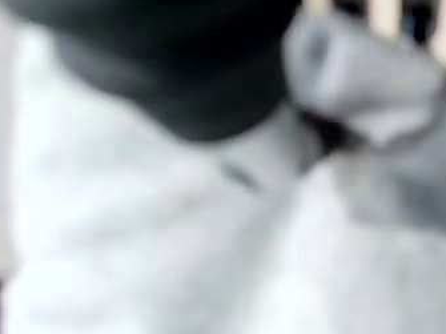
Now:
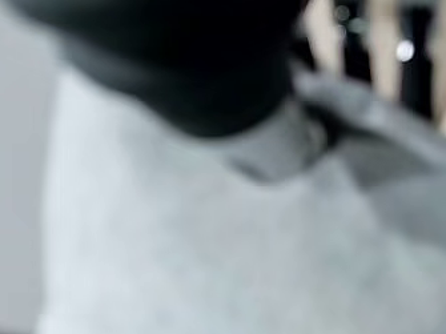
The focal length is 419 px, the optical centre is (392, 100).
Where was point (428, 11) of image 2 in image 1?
moved
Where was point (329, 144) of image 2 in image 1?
on the gripper
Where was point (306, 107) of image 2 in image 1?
on the gripper
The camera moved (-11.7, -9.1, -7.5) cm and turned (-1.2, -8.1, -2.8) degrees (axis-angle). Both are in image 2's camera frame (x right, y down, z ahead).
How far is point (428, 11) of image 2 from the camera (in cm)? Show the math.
Same point in image 1: it moved, so can't triangulate
Depth by eye ≈ 12.4 cm
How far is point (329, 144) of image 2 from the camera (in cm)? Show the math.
Same point in image 1: it moves with the camera, so can't triangulate
Depth by eye ≈ 10.0 cm
